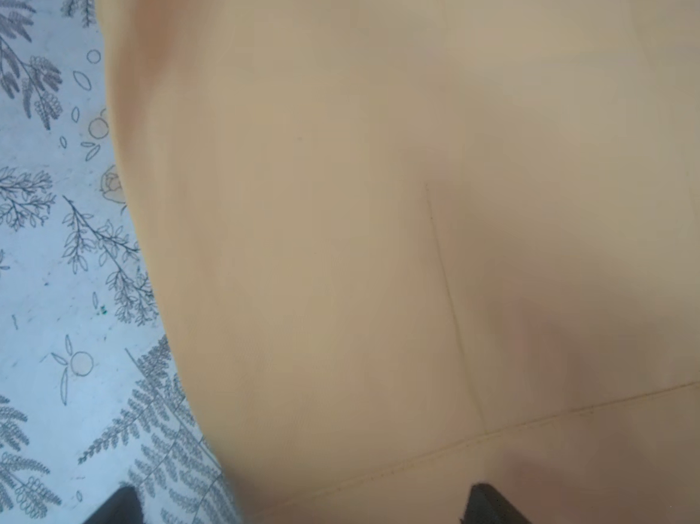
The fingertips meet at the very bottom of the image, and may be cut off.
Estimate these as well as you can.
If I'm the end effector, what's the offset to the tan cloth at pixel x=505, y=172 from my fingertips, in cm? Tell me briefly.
Should be 7.1cm to the right, 5.6cm up and 8.4cm forward.
